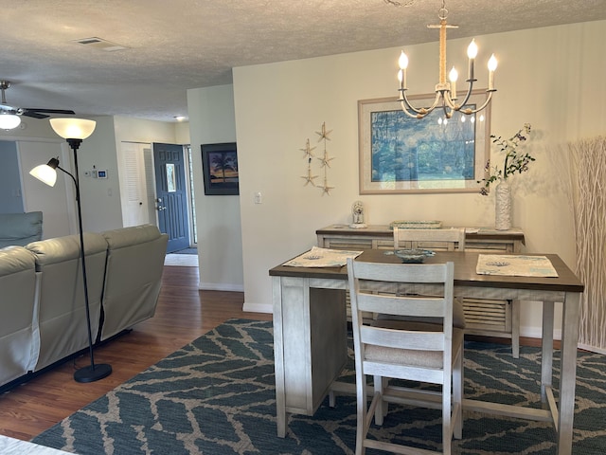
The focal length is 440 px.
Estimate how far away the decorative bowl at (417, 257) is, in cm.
225.8
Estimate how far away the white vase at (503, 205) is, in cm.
335.4
